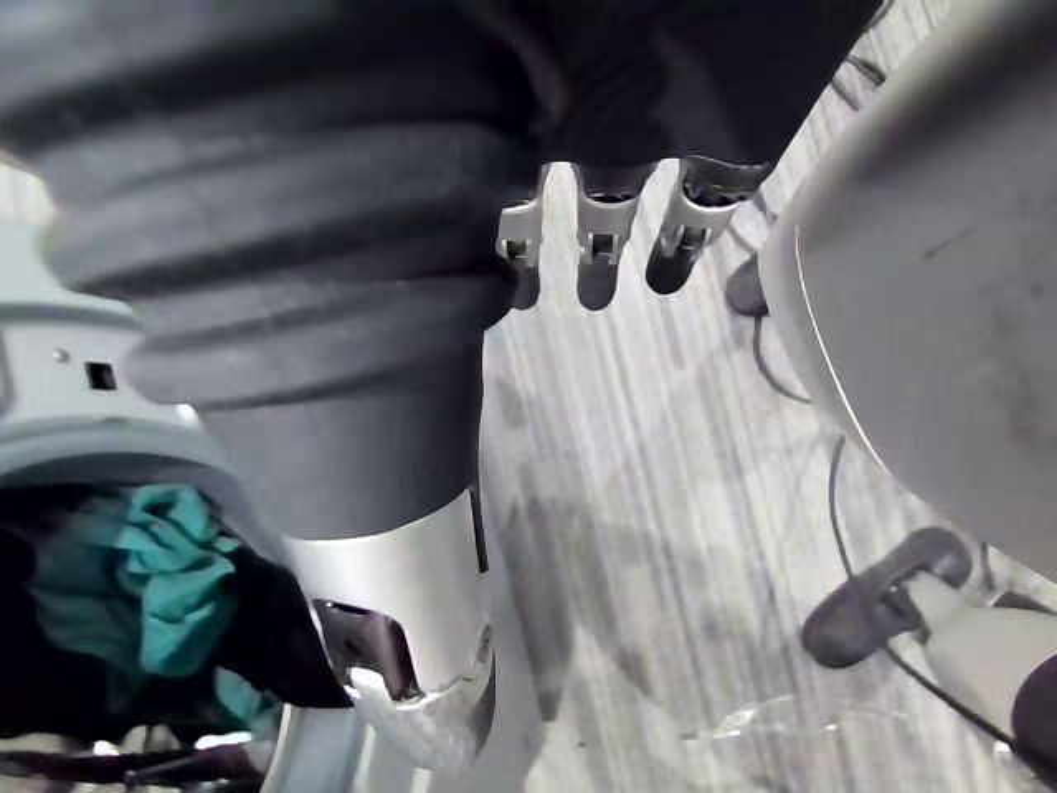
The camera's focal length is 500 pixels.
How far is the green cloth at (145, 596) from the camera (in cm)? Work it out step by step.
Physical size ≈ 13.6 cm
Opposite edges: (94, 496), (186, 676)
Size in the image = √((186 − 94)² + (676 − 496)²) = 202 px
Distance = focal length × physical size ÷ size in the image = 500 × 13.6 ÷ 202 = 33.7 cm
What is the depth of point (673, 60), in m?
0.06
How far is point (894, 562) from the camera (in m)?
0.52
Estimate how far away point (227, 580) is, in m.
0.35
